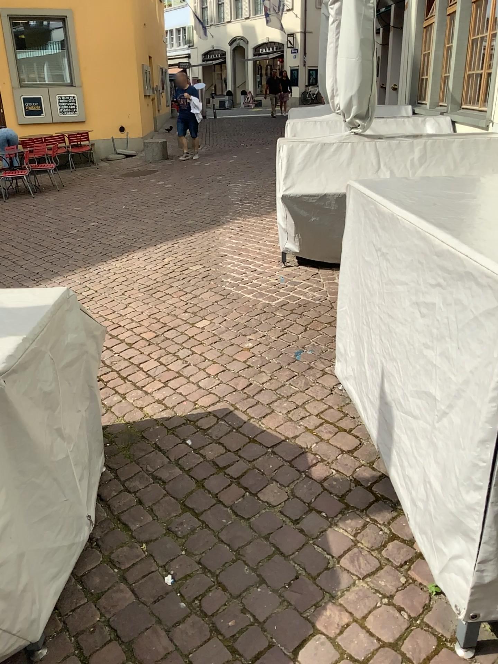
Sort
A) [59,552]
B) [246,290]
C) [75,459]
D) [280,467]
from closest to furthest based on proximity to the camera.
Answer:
[59,552] → [75,459] → [280,467] → [246,290]

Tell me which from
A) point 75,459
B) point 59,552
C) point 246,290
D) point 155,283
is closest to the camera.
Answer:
point 59,552

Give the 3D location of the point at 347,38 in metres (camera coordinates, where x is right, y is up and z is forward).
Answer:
(0.75, 2.14, 4.13)

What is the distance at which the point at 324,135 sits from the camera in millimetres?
4129

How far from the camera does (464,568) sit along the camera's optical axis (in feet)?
4.52

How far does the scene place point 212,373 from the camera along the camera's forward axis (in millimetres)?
2965

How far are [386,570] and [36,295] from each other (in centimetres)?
144

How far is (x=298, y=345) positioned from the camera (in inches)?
124

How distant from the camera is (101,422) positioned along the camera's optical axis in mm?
2627

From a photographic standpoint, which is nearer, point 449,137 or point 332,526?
point 332,526

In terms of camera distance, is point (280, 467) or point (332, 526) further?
point (280, 467)

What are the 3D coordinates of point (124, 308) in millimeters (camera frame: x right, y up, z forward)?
(-898, 117, 4012)

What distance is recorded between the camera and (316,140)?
4117mm

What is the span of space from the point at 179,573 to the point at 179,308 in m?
2.29

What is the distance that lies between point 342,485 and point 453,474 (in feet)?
2.52

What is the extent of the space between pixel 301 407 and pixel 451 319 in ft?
4.17

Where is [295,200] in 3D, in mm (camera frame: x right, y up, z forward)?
(352, 922, 4070)

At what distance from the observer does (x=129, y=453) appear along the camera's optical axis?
2.40m

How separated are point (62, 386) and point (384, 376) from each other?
1.10 m

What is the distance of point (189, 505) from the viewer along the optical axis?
2.07 m

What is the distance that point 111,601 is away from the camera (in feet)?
5.60

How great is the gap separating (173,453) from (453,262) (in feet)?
4.90

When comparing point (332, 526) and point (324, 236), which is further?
point (324, 236)
